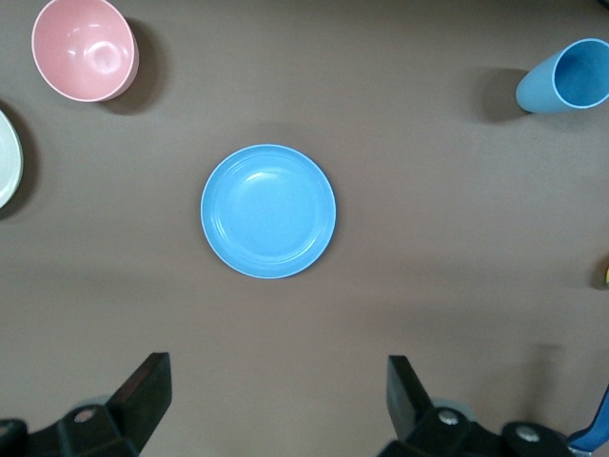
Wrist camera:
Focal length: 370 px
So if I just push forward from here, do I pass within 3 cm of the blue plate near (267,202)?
No.

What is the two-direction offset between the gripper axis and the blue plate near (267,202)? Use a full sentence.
Aligning the claw with the blue plate near (267,202) in the tool frame takes 4.4 cm left and 5.5 cm up.

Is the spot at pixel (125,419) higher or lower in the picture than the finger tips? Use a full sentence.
The spot at pixel (125,419) is lower in the picture.

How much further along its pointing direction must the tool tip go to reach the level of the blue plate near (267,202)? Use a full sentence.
The along-axis distance from the fingertips to the blue plate near (267,202) works out to 40.2 cm.

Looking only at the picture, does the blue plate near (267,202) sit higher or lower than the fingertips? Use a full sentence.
The blue plate near (267,202) is higher in the picture.

